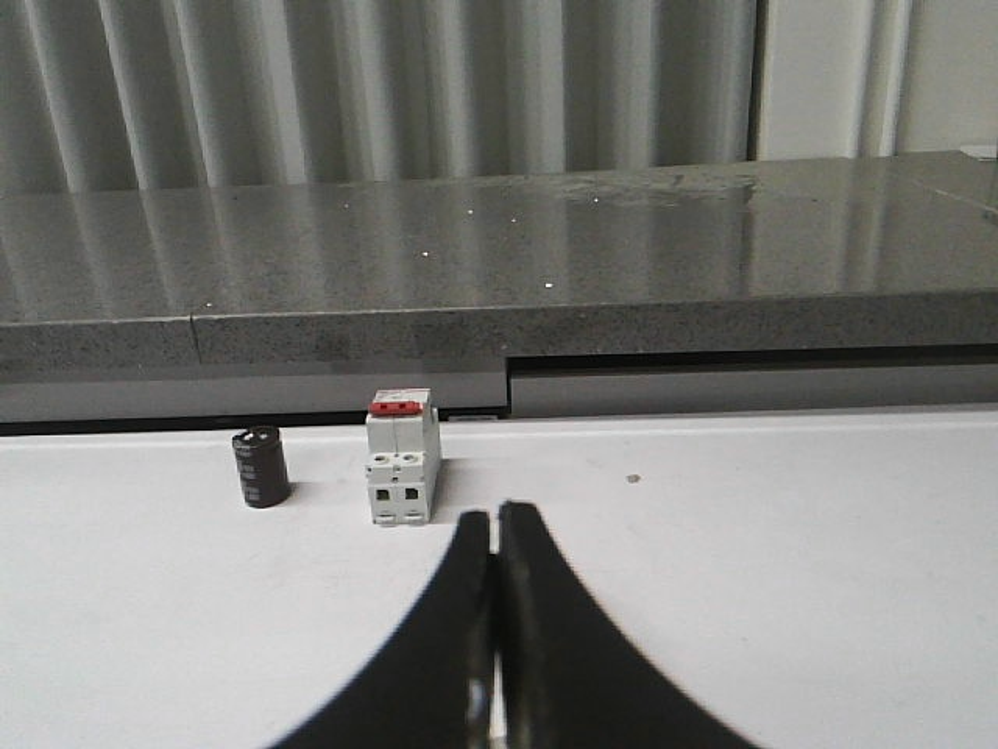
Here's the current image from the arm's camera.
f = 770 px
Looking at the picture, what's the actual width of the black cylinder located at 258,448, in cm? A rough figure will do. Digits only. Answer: 3
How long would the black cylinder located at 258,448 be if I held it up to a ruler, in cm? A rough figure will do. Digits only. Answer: 5
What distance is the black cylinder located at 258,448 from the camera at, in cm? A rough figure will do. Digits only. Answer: 48
